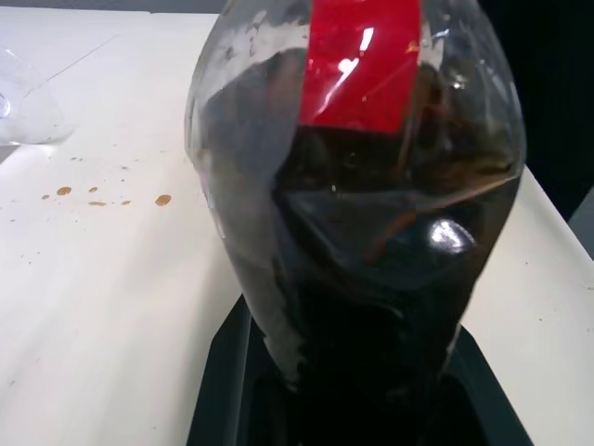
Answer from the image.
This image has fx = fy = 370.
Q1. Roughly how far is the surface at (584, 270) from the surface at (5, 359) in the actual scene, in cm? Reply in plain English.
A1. The distance of the surface at (584, 270) from the surface at (5, 359) is about 28.1 cm.

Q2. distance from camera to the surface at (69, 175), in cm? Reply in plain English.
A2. From where the picture was taken, the surface at (69, 175) is about 25.0 cm away.

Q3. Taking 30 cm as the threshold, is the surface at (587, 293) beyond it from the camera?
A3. No.

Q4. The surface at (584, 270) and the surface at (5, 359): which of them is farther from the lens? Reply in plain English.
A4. Comparing the surface at (584, 270) with the surface at (5, 359), the object at greater depth is the surface at (584, 270).

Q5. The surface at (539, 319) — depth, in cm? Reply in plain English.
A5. Relative to the camera, the surface at (539, 319) sits at a depth of 17.2 cm.

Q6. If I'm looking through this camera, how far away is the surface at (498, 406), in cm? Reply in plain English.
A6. The z-distance from the camera to the surface at (498, 406) is 6.2 cm.

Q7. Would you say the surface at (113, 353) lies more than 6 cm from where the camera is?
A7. Yes.

